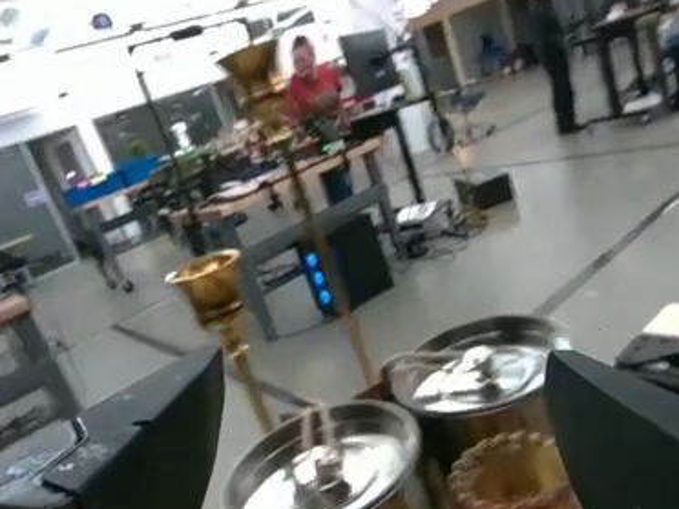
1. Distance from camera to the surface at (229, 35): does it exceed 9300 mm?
No.
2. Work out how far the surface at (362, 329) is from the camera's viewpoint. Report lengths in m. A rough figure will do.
~3.06 m.
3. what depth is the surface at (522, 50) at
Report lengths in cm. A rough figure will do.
~528 cm.
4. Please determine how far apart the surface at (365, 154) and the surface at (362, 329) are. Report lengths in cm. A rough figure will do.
~113 cm.
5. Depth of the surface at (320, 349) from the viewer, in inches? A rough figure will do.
~117 in.
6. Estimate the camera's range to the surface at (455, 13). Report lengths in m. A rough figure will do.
~5.06 m.
